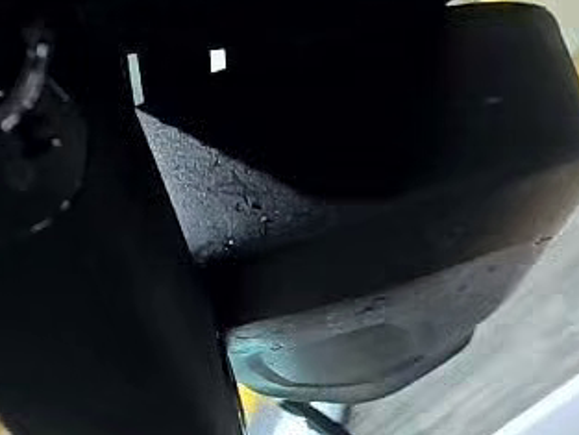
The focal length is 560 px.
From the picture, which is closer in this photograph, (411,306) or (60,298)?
(60,298)

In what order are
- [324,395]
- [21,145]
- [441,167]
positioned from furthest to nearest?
1. [324,395]
2. [441,167]
3. [21,145]

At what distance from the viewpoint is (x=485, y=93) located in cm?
8.3

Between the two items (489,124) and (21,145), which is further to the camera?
(489,124)

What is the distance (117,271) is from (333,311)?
0.035 m

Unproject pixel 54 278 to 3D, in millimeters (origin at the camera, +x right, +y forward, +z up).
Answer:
(-27, 60, -7)

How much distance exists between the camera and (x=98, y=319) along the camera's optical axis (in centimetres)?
6.4

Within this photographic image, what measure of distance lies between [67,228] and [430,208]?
0.160 ft

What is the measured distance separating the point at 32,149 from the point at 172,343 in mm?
31

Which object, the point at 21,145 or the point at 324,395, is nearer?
the point at 21,145

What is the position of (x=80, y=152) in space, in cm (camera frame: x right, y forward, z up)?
(-2.2, 5.6, 0.7)

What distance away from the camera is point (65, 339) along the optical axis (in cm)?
6.4

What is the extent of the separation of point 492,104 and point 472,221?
0.63 inches

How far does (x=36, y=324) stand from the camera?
62 millimetres

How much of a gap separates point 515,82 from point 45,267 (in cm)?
6.6

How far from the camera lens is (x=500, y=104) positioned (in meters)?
0.082

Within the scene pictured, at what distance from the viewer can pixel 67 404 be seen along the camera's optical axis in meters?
0.069

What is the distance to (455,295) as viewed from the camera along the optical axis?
9.4cm

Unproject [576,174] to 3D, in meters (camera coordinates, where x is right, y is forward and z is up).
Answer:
(0.039, 0.084, 0.006)

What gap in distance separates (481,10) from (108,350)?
7.0 centimetres

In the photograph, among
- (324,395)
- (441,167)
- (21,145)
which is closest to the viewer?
(21,145)

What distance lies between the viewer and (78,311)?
6.3 cm

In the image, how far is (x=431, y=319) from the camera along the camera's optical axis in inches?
3.89
